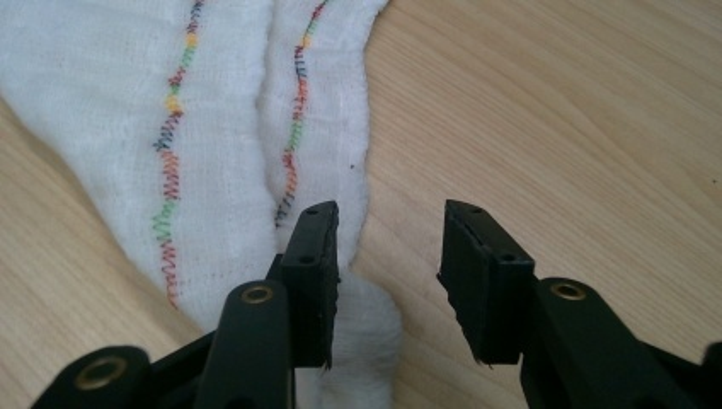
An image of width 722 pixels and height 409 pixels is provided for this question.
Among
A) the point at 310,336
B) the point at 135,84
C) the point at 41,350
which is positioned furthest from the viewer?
the point at 135,84

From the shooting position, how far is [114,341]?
4.44 inches

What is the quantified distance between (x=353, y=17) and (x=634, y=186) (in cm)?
15.0

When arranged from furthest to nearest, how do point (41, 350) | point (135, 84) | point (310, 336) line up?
point (135, 84)
point (41, 350)
point (310, 336)

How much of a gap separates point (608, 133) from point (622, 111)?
0.058 feet

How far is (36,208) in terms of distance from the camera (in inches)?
4.94

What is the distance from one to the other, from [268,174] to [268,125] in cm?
2.3

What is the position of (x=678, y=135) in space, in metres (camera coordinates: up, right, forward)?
(0.033, 0.153, 0.177)

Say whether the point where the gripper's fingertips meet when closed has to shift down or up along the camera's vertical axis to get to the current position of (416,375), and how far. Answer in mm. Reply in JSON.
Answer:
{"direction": "down", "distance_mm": 49}

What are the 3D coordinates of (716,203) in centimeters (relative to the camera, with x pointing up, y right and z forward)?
(0.0, 15.8, 16.3)

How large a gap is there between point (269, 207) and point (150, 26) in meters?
0.097

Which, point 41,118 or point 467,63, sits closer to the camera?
point 41,118

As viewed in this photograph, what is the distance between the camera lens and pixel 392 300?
0.128 m

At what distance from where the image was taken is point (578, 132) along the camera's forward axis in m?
0.170

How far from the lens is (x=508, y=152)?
16.0 centimetres

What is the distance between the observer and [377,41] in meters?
0.177

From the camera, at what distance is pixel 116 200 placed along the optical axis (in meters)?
0.121

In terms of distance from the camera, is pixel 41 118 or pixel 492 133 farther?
pixel 492 133

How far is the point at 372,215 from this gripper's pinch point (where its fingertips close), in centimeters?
2.8

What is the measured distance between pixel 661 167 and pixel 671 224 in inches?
1.10

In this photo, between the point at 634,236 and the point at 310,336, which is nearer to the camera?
the point at 310,336

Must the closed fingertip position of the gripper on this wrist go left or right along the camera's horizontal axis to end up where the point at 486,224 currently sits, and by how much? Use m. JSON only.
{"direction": "right", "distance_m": 0.019}

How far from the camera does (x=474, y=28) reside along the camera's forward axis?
7.44 inches

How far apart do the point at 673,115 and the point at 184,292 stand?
23.1cm

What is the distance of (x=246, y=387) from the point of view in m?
0.047

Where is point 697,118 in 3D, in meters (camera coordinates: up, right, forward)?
(0.043, 0.167, 0.183)

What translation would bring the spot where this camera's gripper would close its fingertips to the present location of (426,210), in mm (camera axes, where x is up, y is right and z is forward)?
(4, 17, 32)
